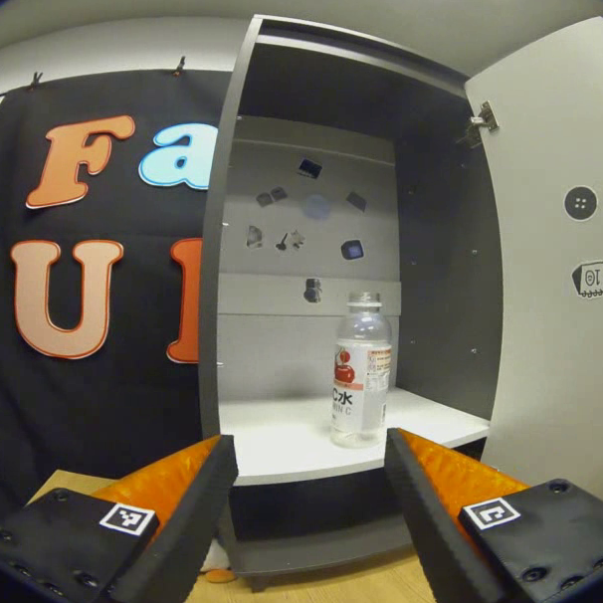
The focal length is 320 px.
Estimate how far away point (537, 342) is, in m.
0.286
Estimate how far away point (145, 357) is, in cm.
63.1
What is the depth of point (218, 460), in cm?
11.9
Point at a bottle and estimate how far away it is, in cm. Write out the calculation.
Position in the image: (361, 354)
Endpoints: (333, 368), (389, 370)
Size in the image = √((389 − 333)² + (370 − 368)²) = 56 px
Real size ≈ 6.2 cm
Depth = focal length × real size / size in the image = 320 × 6.2 / 56 = 35.4 cm
